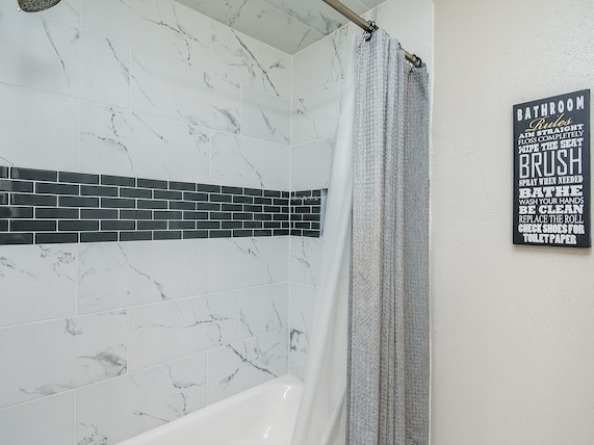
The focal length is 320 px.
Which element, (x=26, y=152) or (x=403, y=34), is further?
(x=403, y=34)

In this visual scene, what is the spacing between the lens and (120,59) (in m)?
1.32

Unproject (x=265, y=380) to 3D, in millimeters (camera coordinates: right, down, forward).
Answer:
(-173, 884, 1817)

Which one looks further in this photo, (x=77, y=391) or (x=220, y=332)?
(x=220, y=332)

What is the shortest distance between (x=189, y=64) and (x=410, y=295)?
1.41 metres

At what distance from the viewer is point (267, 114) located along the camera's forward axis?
1825 mm

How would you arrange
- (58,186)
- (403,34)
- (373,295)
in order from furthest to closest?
1. (403,34)
2. (58,186)
3. (373,295)

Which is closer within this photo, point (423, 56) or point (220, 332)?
point (423, 56)

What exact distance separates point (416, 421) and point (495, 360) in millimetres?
381

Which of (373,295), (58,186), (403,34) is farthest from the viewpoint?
(403,34)

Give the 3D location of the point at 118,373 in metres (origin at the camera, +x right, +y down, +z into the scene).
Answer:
(-0.72, 0.61, 1.31)

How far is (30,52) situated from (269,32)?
3.48 feet

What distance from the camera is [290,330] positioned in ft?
6.28

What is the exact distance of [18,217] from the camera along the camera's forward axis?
110 centimetres

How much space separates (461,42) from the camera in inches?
49.3

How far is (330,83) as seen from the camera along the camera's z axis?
1.73 m

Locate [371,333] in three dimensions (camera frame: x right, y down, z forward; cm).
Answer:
(23, 34, 98)

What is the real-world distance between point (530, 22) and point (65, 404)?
212cm

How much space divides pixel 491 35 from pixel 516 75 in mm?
191

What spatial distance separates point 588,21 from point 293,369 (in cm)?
196

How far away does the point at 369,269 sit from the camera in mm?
1001

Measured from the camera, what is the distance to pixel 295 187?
75.1 inches

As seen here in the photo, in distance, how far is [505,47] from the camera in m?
1.15
